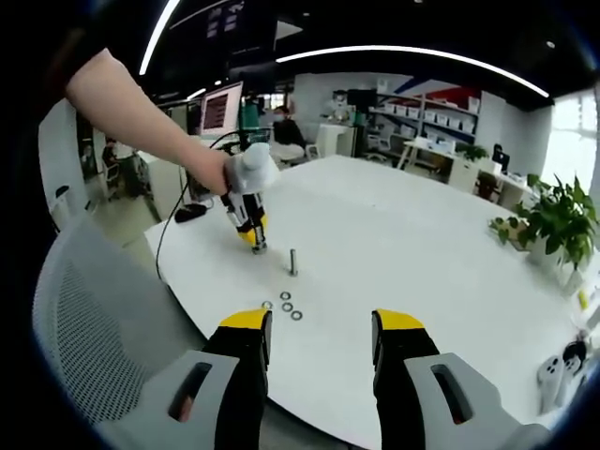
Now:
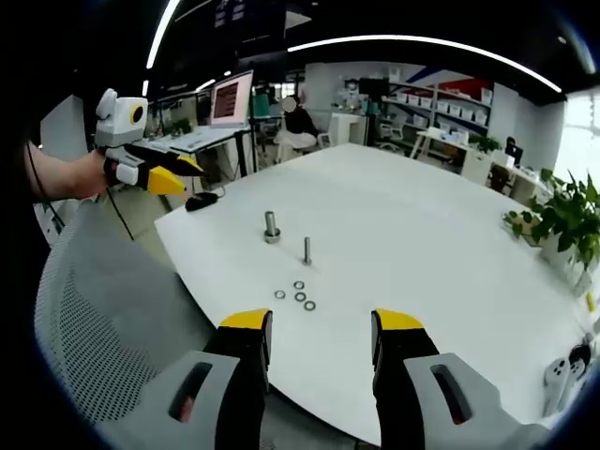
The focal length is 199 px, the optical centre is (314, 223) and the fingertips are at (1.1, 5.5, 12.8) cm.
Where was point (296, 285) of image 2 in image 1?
[282, 296]
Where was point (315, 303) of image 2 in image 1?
[302, 313]
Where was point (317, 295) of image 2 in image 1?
[304, 306]
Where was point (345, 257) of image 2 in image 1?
[332, 268]
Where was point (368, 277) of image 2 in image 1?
[356, 287]
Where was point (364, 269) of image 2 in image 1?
[351, 279]
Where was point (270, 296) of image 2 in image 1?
[258, 306]
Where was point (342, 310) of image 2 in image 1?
[330, 319]
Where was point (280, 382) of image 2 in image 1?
[272, 390]
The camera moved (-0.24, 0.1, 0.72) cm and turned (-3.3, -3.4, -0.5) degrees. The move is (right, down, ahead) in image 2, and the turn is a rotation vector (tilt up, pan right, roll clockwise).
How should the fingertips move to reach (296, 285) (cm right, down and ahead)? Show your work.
Same point in image 1: (282, 296)
Lens distortion: small
Corrected for the turn = (282, 296) rotated by (3.3, 3.4, 0.5) degrees = (294, 283)
Shift in x = 294 - 296 = -2 px, too small to triangulate
Depth by eye ≈ 32.1 cm
Right of the camera ≈ -3.1 cm
Down from the camera ≈ 10.4 cm
From the fingertips = (right, down, depth) - fingertips = (-3.1, 10.4, 32.1) - (1.1, 5.5, 12.8) = (-4.2, 4.9, 19.3) cm
If I closed now, would that point be between the fingertips? no
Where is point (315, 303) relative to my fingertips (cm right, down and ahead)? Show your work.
Same point in image 1: (302, 313)
Lens distortion: small
Corrected for the turn = (302, 313) rotated by (3.3, 3.4, 0.5) degrees = (313, 299)
Shift in y = 299 - 303 = -4 px, too small to triangulate
Depth by eye ≈ 29.3 cm
Right of the camera ≈ 0.1 cm
Down from the camera ≈ 12.4 cm
From the fingertips = (right, down, depth) - fingertips = (0.1, 12.4, 29.3) - (1.1, 5.5, 12.8) = (-1.0, 6.9, 16.5) cm
If I closed now, would that point be between the fingertips? no
